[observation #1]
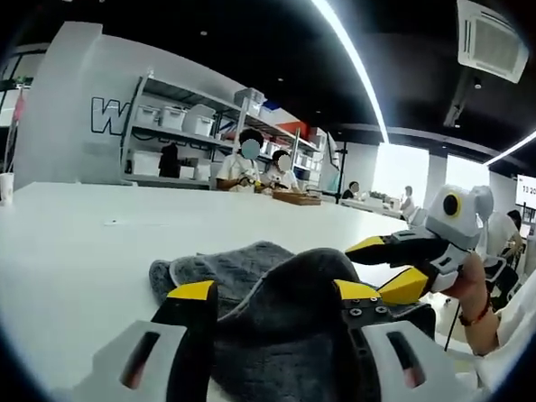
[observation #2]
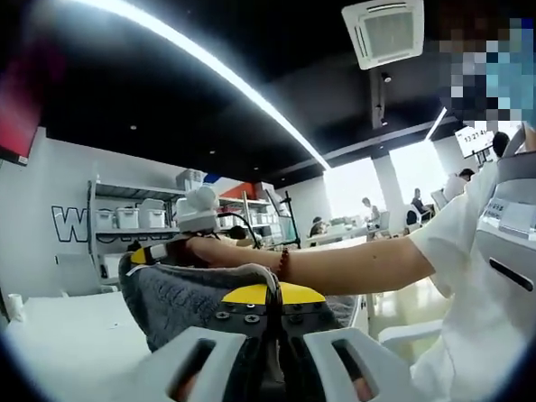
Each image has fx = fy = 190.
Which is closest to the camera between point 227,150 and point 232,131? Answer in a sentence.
Comparing point 227,150 with point 232,131, the nearer to the camera is point 232,131.

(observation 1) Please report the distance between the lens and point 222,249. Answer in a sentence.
Relative to the camera, point 222,249 sits at a depth of 1.2 feet.

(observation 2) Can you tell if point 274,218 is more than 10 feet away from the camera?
Yes.

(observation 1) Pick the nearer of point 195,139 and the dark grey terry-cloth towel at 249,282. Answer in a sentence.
Looking at point 195,139 and the dark grey terry-cloth towel at 249,282, what sits nearer the lens is the dark grey terry-cloth towel at 249,282.

